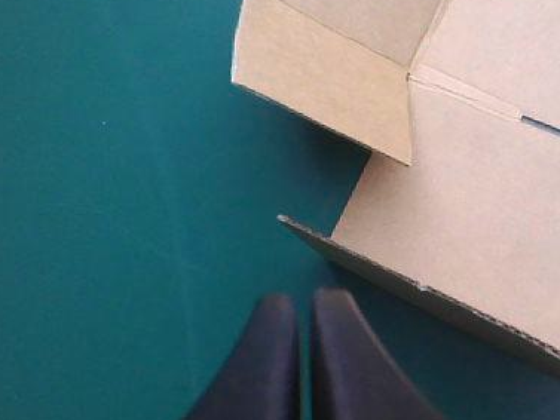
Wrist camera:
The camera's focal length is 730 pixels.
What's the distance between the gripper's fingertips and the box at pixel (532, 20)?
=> 0.290 m
